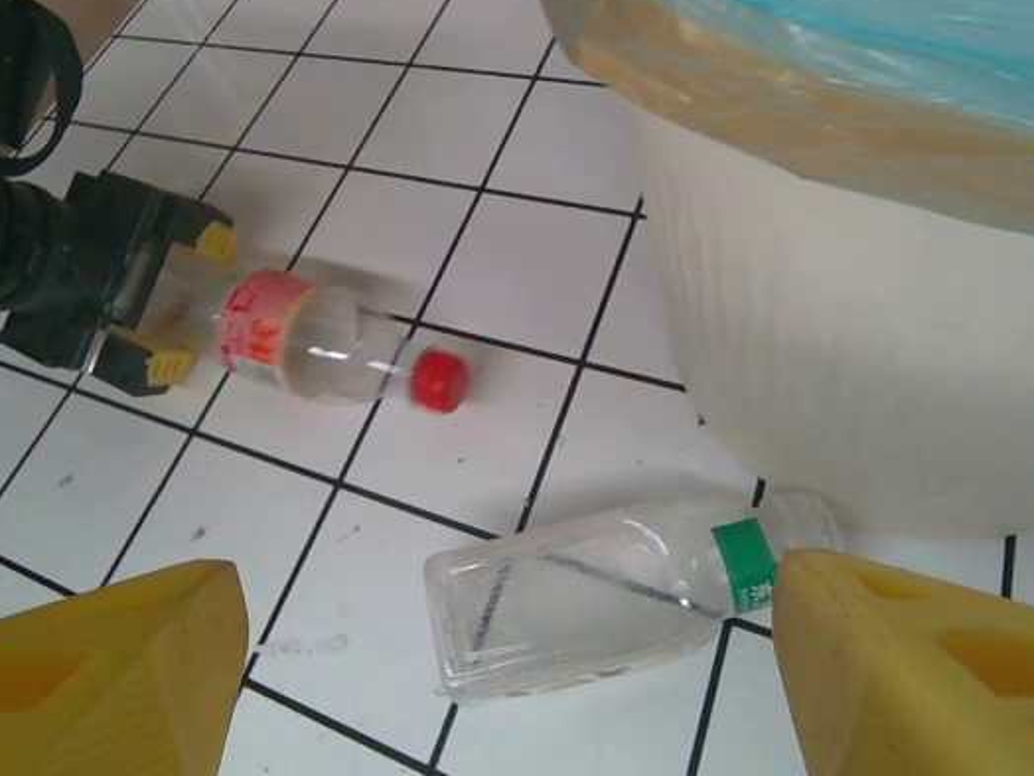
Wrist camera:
Which half of the picture (left or right) would you mask so that the part of the bin located at 885,342 disappears? right
For a person standing where the camera is and facing the same way, which hand, right or left, is nearer to the green label located at 744,563? right
